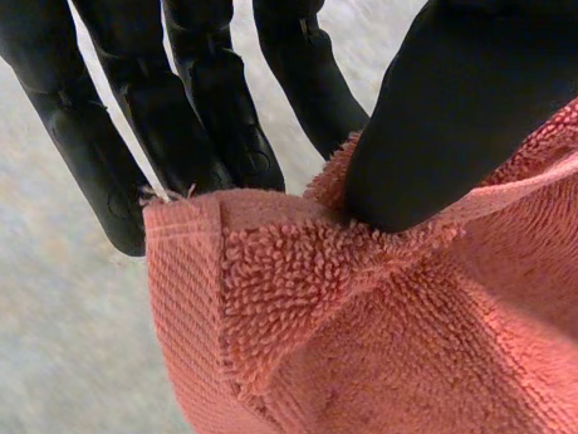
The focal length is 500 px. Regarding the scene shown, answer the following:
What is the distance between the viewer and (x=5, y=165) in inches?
24.17

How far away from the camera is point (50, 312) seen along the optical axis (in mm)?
598

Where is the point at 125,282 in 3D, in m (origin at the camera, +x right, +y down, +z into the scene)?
(-0.211, 0.084, 0.624)

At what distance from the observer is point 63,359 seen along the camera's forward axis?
59.2 cm

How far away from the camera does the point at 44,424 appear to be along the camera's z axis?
0.575 m

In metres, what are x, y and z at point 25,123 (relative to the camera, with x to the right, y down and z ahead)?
(-0.340, -0.120, 0.628)

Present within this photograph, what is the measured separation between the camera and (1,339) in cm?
58.0

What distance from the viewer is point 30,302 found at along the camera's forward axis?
0.594m

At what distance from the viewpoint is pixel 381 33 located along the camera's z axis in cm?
76.9

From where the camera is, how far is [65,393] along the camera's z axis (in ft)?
1.923

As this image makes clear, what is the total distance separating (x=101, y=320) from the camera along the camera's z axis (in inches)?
24.01
